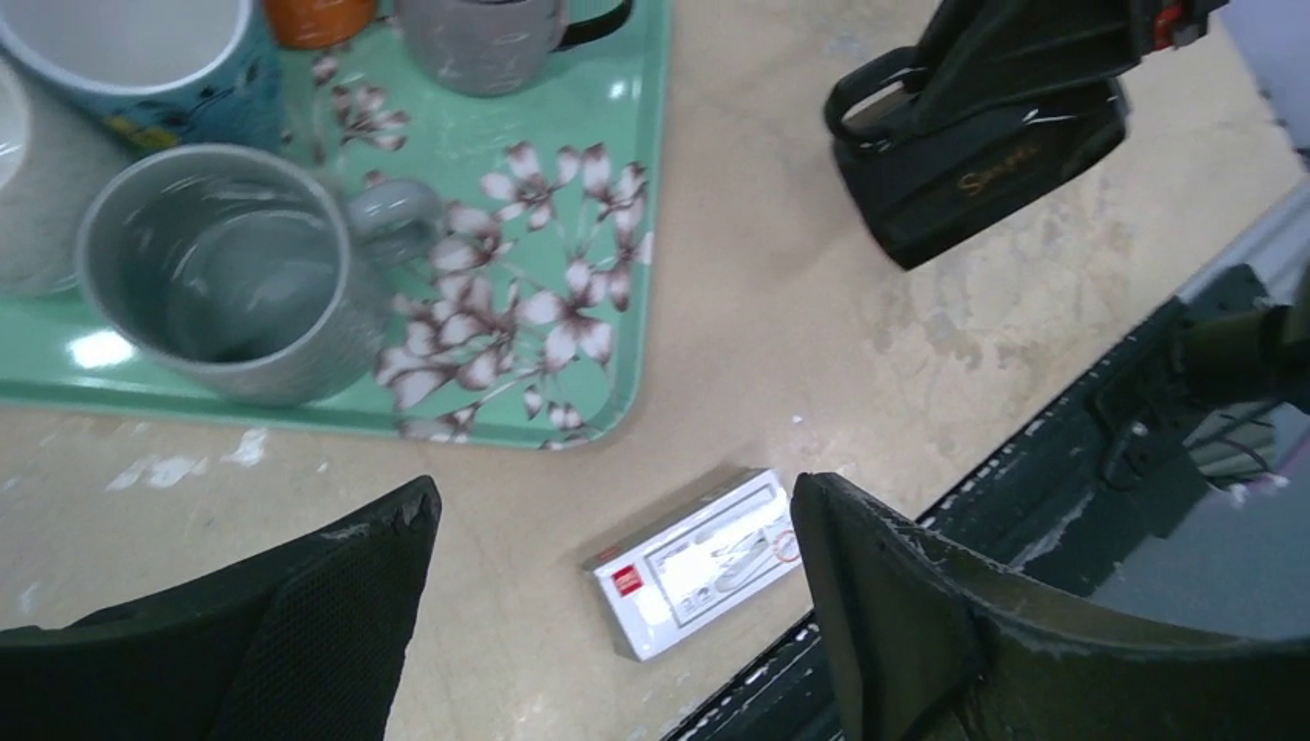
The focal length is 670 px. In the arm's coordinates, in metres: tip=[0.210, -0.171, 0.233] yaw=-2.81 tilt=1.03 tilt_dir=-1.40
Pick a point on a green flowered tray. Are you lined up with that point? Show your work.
Green flowered tray: at (507, 369)
Going straight down, the gripper lands at: (540, 494)
Gap right in the image ≈ -0.021 m
Gap up in the image ≈ 0.065 m
Image right, in the arm's axes = (cos(yaw), sin(yaw)) = (cos(-2.81), sin(-2.81)) = (-0.946, -0.326)
Image up, in the arm's axes = (-sin(yaw), cos(yaw)) = (0.326, -0.946)
Move = gap right × image right + gap up × image up = -0.021 × (-0.946, -0.326) + 0.065 × (0.326, -0.946) = (0.041, -0.055) m
Target = tip + move = (0.210, -0.171) + (0.041, -0.055) = (0.251, -0.226) m
Length of the move = √(0.041² + (-0.055)²) = 0.069 m
Lined up (within 0.02 m)? 0.069 ≥ 0.02, so no
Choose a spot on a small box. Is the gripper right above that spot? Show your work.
Small box: at (675, 575)
Going straight down, the gripper lands at: (540, 494)
Gap right in the image ≈ 0.066 m
Gap up in the image ≈ -0.040 m
Image right, in the arm's axes = (cos(yaw), sin(yaw)) = (cos(-2.81), sin(-2.81)) = (-0.946, -0.326)
Image up, in the arm's axes = (-sin(yaw), cos(yaw)) = (0.326, -0.946)
Move = gap right × image right + gap up × image up = 0.066 × (-0.946, -0.326) + (-0.040) × (0.326, -0.946) = (-0.075, 0.016) m
Target = tip + move = (0.210, -0.171) + (-0.075, 0.016) = (0.135, -0.155) m
Length of the move = √((-0.075)² + 0.016²) = 0.077 m
Lined up (within 0.02 m)? 0.077 ≥ 0.02, so no
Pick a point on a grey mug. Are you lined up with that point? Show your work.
Grey mug: at (479, 42)
Going straight down, the gripper lands at: (540, 494)
Gap right in the image ≈ -0.045 m
Gap up in the image ≈ 0.213 m
Image right, in the arm's axes = (cos(yaw), sin(yaw)) = (cos(-2.81), sin(-2.81)) = (-0.946, -0.326)
Image up, in the arm's axes = (-sin(yaw), cos(yaw)) = (0.326, -0.946)
Move = gap right × image right + gap up × image up = -0.045 × (-0.946, -0.326) + 0.213 × (0.326, -0.946) = (0.112, -0.187) m
Target = tip + move = (0.210, -0.171) + (0.112, -0.187) = (0.322, -0.358) m
Length of the move = √(0.112² + (-0.187)²) = 0.218 m
Lined up (within 0.02 m)? 0.218 ≥ 0.02, so no
